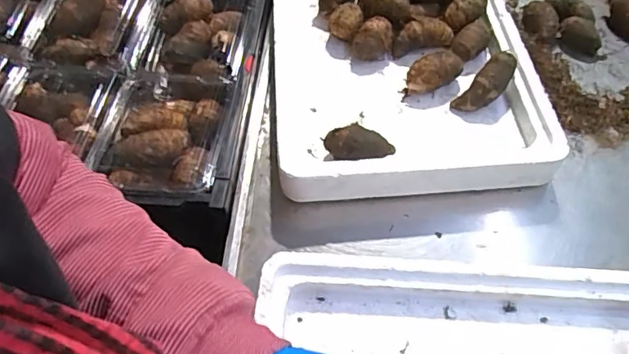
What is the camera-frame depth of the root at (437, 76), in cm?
59.9
